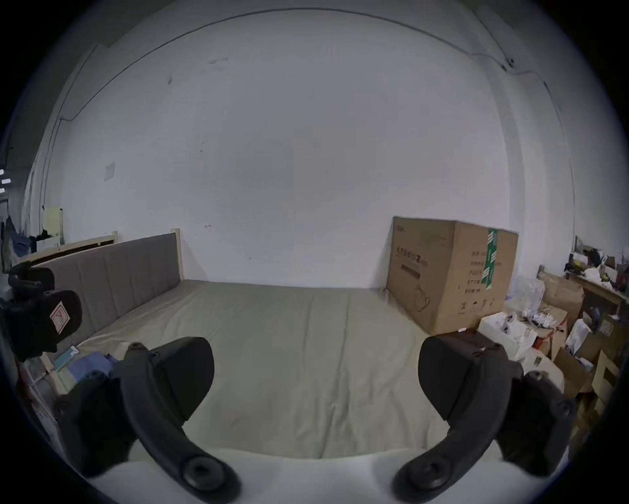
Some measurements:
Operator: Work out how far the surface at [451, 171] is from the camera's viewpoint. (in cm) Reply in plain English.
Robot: I'd estimate 104.2 centimeters.
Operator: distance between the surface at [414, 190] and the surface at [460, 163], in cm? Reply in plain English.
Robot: It's about 50.0 centimeters.
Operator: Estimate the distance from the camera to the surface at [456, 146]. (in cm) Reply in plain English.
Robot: It's roughly 99.0 centimeters from the lens.
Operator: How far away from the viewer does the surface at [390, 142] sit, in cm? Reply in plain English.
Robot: 102.9 centimeters.
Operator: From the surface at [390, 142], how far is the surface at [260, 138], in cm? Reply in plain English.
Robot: Around 85.3 centimeters, point to point.
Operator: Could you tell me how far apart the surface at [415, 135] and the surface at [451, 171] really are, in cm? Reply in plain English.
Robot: roughly 37.8 centimeters
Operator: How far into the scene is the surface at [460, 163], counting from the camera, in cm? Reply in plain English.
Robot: About 102.1 centimeters.
